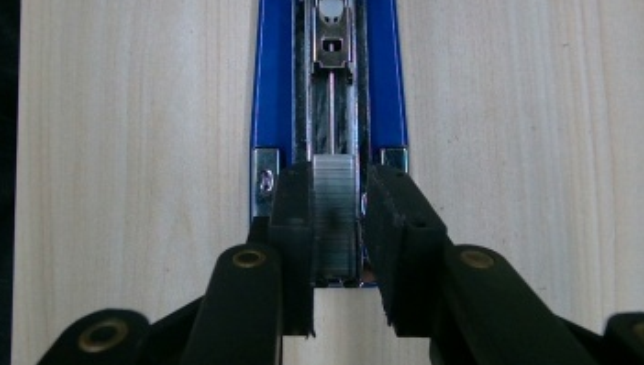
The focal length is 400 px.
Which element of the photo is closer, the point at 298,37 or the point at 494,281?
the point at 494,281

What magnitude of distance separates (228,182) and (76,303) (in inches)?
2.90

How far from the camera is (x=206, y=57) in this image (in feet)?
0.503

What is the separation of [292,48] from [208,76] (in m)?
0.038

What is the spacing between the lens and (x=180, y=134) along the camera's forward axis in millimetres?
151

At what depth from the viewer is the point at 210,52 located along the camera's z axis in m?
0.153

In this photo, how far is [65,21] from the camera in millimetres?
152

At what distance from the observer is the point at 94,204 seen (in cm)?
14.9

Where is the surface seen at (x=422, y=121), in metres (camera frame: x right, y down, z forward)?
(0.039, -0.023, 0.154)

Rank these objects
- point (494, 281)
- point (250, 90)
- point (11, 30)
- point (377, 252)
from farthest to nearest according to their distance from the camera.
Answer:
point (11, 30)
point (250, 90)
point (377, 252)
point (494, 281)

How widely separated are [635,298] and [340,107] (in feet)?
0.435

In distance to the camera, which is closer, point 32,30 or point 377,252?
point 377,252

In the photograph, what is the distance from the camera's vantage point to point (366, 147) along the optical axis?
13.8 cm

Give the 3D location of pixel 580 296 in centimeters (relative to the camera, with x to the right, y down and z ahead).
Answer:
(9.7, 4.2, 15.3)

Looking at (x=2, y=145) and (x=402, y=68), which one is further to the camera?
(x=2, y=145)

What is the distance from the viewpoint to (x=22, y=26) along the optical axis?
0.152 metres

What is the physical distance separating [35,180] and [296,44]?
0.372ft

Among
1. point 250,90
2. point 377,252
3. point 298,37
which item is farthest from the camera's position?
point 250,90

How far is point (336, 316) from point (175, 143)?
0.294ft

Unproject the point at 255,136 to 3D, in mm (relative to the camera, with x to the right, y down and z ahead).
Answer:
(-24, -16, 140)

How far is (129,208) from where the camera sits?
0.150m

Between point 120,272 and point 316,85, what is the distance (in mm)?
101

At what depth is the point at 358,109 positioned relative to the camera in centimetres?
13.4
